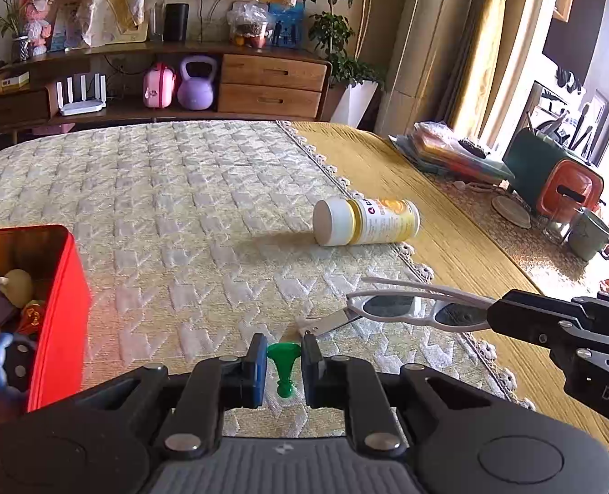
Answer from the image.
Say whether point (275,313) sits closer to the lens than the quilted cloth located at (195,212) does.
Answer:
Yes.
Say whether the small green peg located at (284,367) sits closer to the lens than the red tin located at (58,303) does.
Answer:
Yes.
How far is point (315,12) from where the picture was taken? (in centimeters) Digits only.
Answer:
151.6
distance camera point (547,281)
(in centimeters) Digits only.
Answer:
38.9
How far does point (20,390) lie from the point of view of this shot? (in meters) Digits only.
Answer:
0.115
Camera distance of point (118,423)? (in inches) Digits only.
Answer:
2.2
